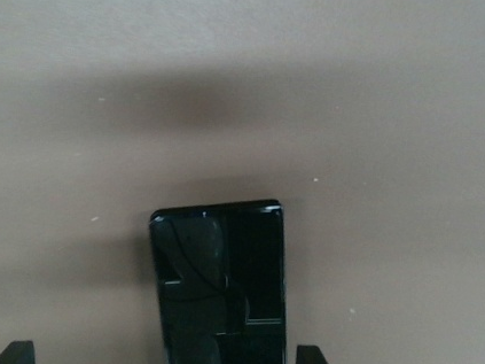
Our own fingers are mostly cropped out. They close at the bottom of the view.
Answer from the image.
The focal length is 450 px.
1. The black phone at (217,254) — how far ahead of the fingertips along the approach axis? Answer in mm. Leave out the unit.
76
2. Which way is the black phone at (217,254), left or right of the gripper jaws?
right
